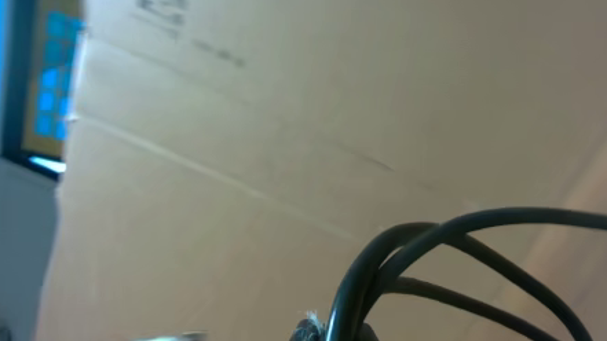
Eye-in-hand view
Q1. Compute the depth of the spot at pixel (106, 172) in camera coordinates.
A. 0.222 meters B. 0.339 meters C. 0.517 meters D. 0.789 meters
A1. D. 0.789 meters

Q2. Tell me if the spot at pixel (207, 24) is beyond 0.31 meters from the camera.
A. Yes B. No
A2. A. Yes

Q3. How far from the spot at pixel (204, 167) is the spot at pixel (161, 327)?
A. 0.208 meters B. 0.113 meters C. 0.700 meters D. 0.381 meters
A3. D. 0.381 meters

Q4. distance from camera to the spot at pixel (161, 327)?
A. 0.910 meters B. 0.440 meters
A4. A. 0.910 meters

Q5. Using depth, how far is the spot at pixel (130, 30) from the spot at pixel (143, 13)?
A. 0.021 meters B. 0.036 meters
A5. B. 0.036 meters

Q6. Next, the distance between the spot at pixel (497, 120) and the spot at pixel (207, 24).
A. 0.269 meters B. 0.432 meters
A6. B. 0.432 meters

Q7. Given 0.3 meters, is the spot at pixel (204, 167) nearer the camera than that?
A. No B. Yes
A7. A. No

